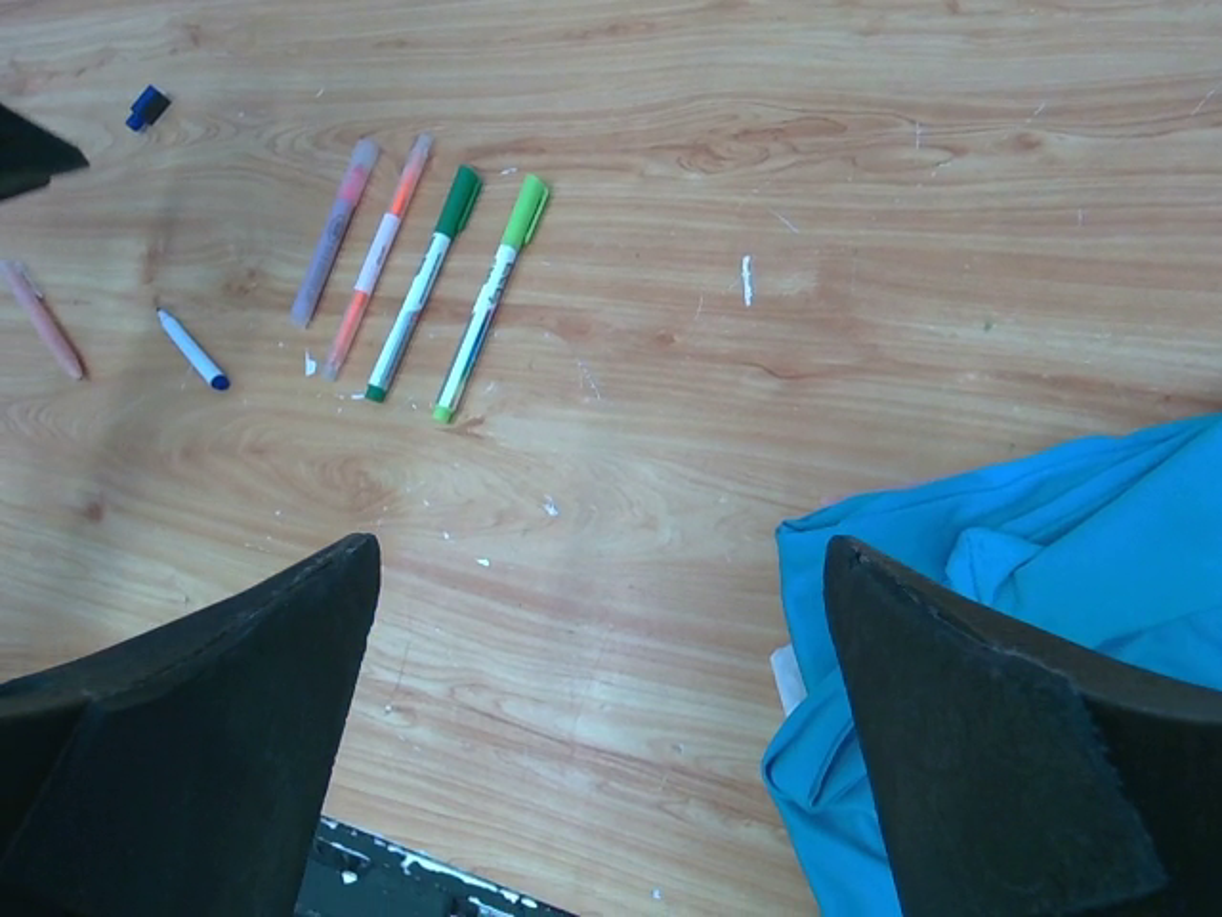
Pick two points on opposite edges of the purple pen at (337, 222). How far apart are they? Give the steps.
Real span ≈ 12.1 cm
Edges: (297, 325), (370, 140)
Apparent span = sqrt((370 - 297)^2 + (325 - 140)^2) = 199 px
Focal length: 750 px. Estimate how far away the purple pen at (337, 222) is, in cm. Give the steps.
Distance from the camera = focal length * real span / apparent span = 750 * 12.1 / 199 = 45.6 cm
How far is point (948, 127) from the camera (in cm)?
34.2
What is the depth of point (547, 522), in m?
0.361
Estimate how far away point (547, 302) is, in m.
0.389
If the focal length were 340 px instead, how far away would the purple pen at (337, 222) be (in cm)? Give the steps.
Distance from the camera = focal length * real span / apparent span = 340 * 12.1 / 199 = 20.7 cm
